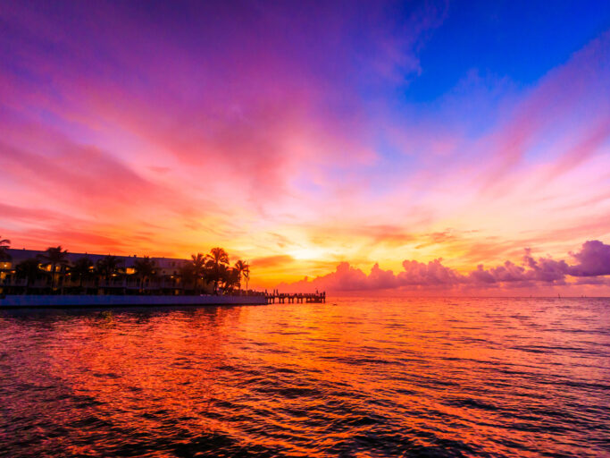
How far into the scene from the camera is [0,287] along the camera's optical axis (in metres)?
74.8

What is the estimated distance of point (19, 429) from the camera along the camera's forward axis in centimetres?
907

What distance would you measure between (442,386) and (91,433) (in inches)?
513

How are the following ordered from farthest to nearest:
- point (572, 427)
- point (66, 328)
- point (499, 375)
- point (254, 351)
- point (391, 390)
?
1. point (66, 328)
2. point (254, 351)
3. point (499, 375)
4. point (391, 390)
5. point (572, 427)

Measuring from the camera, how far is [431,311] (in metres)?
81.1

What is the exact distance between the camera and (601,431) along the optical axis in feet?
33.4

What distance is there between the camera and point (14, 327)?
100 ft

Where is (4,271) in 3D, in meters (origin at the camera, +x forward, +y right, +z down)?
(74.22, -69.77, 10.03)

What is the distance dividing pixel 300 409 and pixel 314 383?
11.1 ft

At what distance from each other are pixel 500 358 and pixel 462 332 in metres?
15.0

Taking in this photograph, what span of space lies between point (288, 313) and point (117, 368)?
182 ft

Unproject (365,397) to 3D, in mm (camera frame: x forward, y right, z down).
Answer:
(12794, 2304, 6492)

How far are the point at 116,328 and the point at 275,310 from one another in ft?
160

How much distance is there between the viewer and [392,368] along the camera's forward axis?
17577 millimetres

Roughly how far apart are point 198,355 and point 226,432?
1193 cm

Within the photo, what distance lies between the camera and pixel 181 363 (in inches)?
703

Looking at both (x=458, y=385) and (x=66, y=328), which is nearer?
(x=458, y=385)

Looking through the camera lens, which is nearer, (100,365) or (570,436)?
(570,436)

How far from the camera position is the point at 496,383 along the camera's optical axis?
50.0 ft

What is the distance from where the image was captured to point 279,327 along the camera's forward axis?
3910 cm

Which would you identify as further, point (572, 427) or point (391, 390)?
point (391, 390)

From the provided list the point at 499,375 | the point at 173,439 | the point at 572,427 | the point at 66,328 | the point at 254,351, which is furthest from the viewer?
the point at 66,328

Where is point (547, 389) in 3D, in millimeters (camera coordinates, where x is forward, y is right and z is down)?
(14355, 10174, 6796)
